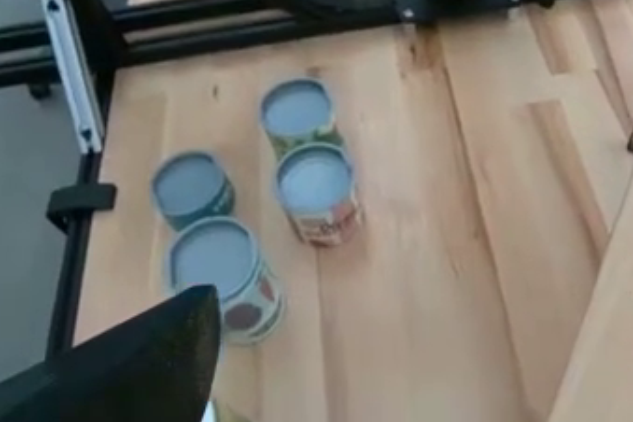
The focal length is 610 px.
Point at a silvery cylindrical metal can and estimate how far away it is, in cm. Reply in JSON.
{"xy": [295, 107], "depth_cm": 50.7}
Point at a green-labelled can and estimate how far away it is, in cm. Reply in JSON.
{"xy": [191, 183], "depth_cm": 50.6}
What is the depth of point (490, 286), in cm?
46.3
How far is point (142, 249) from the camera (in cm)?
51.0
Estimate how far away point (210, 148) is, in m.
0.561
